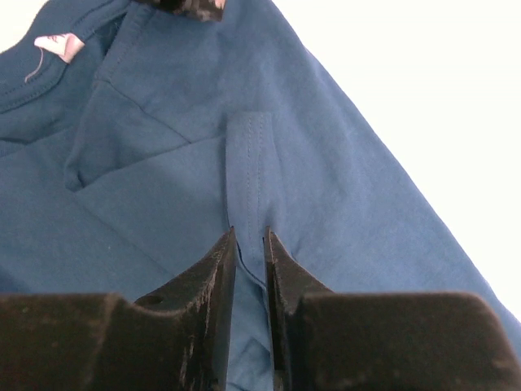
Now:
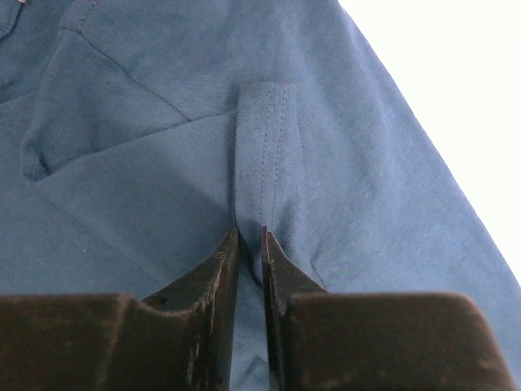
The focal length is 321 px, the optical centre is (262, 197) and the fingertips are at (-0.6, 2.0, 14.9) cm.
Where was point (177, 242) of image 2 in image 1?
[182, 240]
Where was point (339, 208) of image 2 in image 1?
[314, 210]
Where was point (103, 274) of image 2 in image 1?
[124, 267]
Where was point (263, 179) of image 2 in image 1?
[248, 186]
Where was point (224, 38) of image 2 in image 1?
[215, 80]
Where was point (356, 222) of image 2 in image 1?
[329, 221]
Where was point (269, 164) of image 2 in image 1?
[252, 174]
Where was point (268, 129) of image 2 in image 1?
[250, 147]
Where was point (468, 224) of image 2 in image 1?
[428, 221]
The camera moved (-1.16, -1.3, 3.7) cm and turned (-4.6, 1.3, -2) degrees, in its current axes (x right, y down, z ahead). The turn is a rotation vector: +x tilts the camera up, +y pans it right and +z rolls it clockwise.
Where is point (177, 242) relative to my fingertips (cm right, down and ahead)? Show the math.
Match in image 1: (182, 240)
Lens distortion: small
Corrected for the turn = (182, 240) rotated by (4.6, -1.3, 2) degrees = (174, 211)
Parallax in y = 211 - 242 = -31 px
Pixels from centre = 211 - 197 = 14 px
Depth = (focal length × move down - pixels from centre × move ahead) / parallax = (321 × (-1.3) - 14 × 3.7) / (-31) = (-417.3 - 51.8) / (-31) = -469.1 / (-31) = 15.1 cm
Right of the camera = (x - centre x) × depth / focal length = (177 - 262) × 15.1 / 321 = -4.0 cm
Down from the camera = (y - centre y) × depth / focal length = (242 - 197) × 15.1 / 321 = 2.1 cm
Offset = (right, down, depth) - fingertips = (-4.0, 2.1, 15.1) - (-0.6, 2.0, 14.9) = (-3.4, 0.1, 0.2) cm
Between the fingers? maybe
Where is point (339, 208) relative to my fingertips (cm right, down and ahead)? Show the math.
Match in image 1: (314, 210)
Lens distortion: small
Corrected for the turn = (314, 210) rotated by (4.6, -1.3, 2) degrees = (307, 186)
Parallax in x = 307 - 339 = -32 px
Pixels from centre = 307 - 262 = 45 px
Depth = (focal length × move right - pixels from centre × move ahead) / parallax = (321 × (-1.16) - 45 × 3.7) / (-32) = (-372.36 - 166.5) / (-32) = -538.86 / (-32) = 16.8 cm
Right of the camera = (x - centre x) × depth / focal length = (339 - 262) × 16.8 / 321 = 4.0 cm
Down from the camera = (y - centre y) × depth / focal length = (208 - 197) × 16.8 / 321 = 0.6 cm
Offset = (right, down, depth) - fingertips = (4.0, 0.6, 16.8) - (-0.6, 2.0, 14.9) = (4.6, -1.4, 1.9) cm
Between the fingers? no
